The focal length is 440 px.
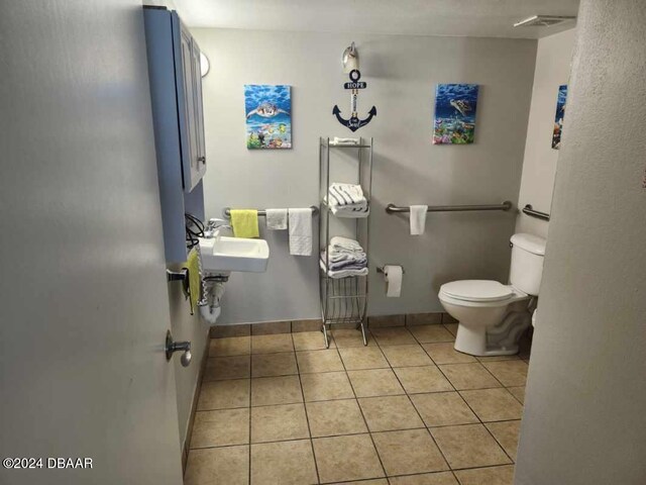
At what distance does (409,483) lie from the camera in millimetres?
1934

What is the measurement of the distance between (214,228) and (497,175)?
6.84 ft

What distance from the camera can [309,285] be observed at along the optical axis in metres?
3.25

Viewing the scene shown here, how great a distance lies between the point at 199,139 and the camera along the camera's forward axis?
1.82 meters

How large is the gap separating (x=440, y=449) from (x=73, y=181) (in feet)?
6.84

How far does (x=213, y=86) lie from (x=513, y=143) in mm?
2117

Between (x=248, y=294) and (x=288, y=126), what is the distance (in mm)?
1202

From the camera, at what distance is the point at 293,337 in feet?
10.6

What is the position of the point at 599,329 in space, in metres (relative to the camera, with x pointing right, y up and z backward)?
(0.65, -0.21, -1.05)

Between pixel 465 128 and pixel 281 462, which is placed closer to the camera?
pixel 281 462

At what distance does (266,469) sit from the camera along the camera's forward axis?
2.00 meters

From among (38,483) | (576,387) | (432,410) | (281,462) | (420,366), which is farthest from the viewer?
(420,366)

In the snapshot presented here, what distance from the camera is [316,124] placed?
2955mm

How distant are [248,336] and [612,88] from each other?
108 inches

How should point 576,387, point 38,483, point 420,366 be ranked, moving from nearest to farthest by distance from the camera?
point 38,483 < point 576,387 < point 420,366

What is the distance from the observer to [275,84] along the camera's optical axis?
2.84 m

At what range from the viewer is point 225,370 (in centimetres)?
282

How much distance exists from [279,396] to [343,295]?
0.98 metres

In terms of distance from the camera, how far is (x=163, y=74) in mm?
1341

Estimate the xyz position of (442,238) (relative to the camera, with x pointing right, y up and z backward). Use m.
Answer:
(0.89, 0.03, -3.31)

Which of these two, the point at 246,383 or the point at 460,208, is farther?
the point at 460,208

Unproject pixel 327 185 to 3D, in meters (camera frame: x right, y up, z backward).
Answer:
(0.03, 0.38, -2.93)

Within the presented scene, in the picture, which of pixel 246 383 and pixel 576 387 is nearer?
pixel 576 387
